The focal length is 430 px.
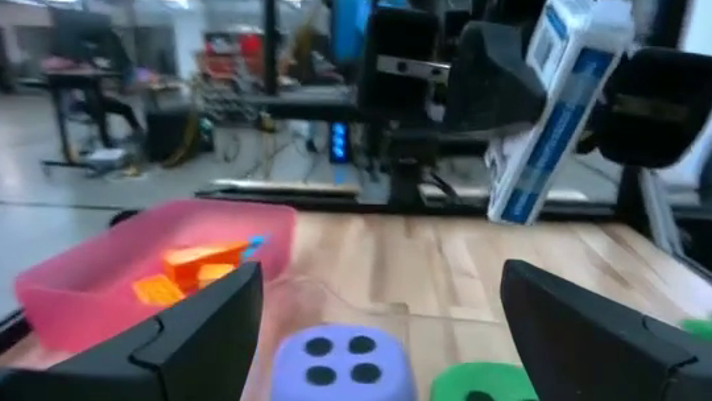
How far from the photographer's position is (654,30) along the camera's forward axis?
64.1 cm

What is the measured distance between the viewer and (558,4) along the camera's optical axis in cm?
17.6

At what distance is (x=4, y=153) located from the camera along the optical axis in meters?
4.438

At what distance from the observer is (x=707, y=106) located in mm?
229

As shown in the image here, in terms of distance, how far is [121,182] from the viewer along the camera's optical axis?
3811mm

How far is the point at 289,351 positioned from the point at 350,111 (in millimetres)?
1037

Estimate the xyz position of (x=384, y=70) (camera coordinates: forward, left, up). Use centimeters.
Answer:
(25.1, -1.6, 7.6)

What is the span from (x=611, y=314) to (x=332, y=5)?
41.85 inches

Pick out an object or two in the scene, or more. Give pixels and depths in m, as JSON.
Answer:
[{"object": "purple die", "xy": [340, 373], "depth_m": 0.242}]

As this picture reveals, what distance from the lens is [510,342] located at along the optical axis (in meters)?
0.410

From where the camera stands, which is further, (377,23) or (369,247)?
(369,247)

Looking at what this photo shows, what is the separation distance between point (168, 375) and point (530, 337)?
72 millimetres

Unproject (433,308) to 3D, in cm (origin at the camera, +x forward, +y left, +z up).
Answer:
(46.8, -8.4, -11.8)

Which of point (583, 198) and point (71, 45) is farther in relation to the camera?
point (71, 45)

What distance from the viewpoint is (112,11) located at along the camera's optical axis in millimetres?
4445

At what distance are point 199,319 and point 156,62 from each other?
529.5cm

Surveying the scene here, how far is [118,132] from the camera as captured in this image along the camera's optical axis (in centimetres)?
450.7

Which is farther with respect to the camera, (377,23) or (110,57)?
(110,57)
